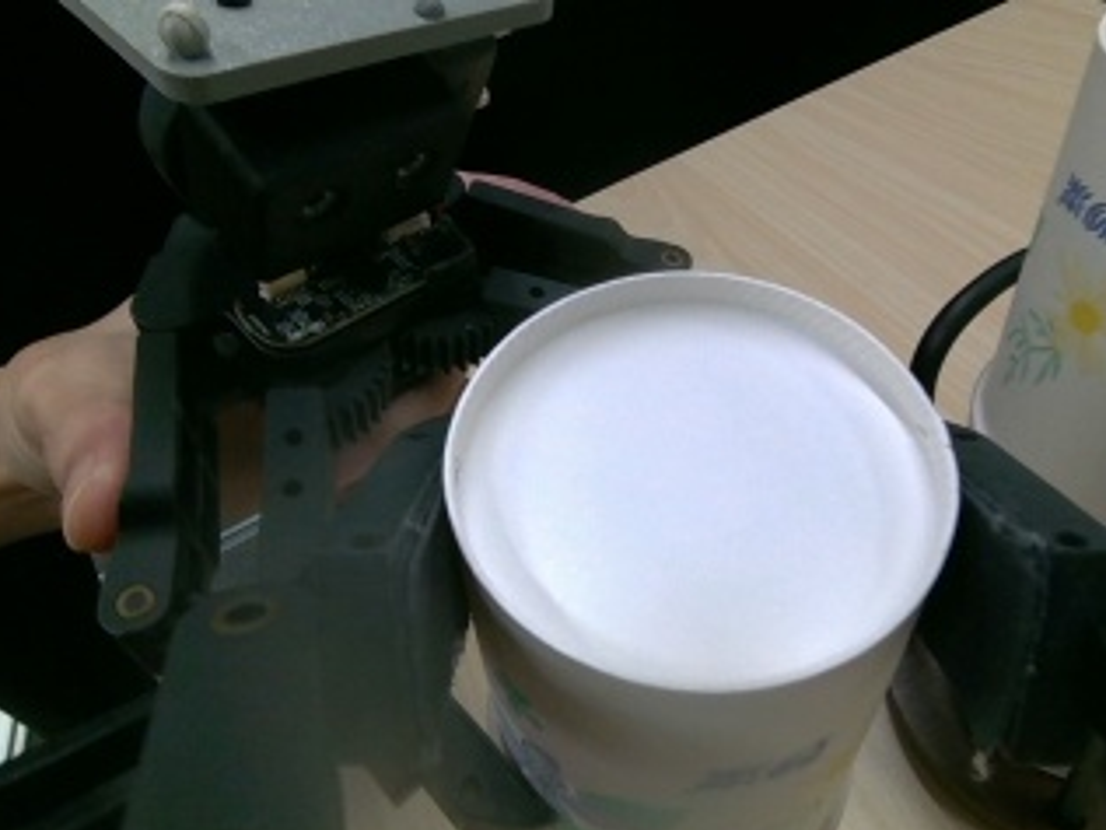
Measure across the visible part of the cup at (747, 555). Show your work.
Real size ≈ 4.7 cm
Edge pixels: (467, 555), (943, 555)
Size in pixels = 943 − 467 = 476 px
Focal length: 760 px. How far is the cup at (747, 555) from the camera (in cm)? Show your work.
Distance from the camera = focal length × real size ÷ size in pixels = 760 × 4.7 ÷ 476 = 7.5 cm
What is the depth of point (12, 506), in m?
0.209
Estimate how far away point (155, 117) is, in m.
0.121
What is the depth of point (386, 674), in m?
0.070
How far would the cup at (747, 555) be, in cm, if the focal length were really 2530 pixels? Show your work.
Distance from the camera = focal length × real size ÷ size in pixels = 2530 × 4.7 ÷ 476 = 25.0 cm
